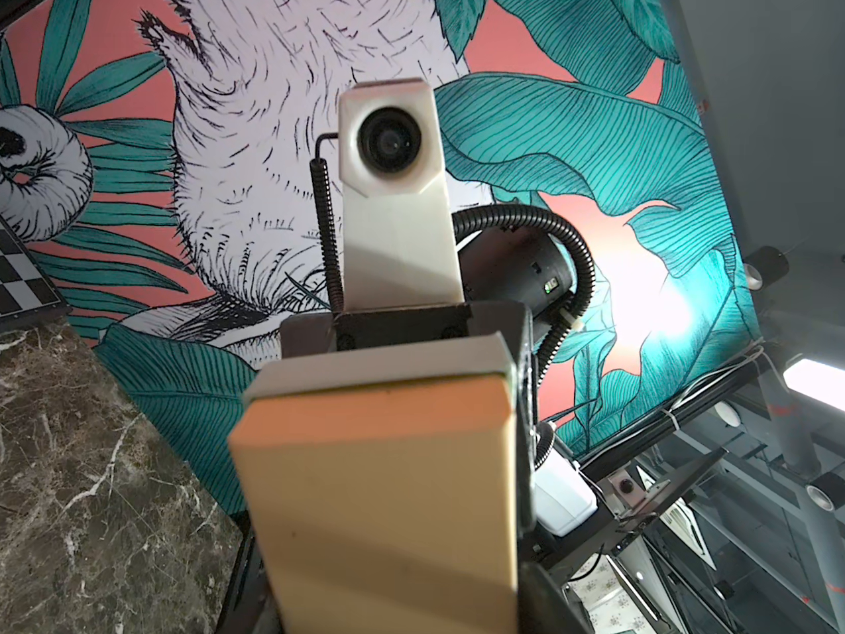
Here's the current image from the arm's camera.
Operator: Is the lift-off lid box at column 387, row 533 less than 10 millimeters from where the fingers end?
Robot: no
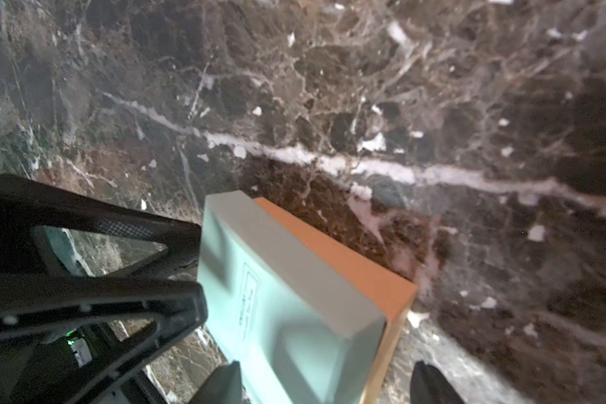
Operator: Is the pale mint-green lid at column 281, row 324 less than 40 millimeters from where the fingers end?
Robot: yes
